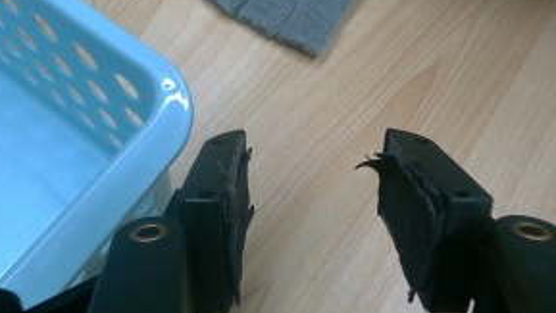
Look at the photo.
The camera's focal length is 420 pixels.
Measured from the camera, the point at 172,43 sits behind the point at 149,283 by one hundred forty-five millimetres.
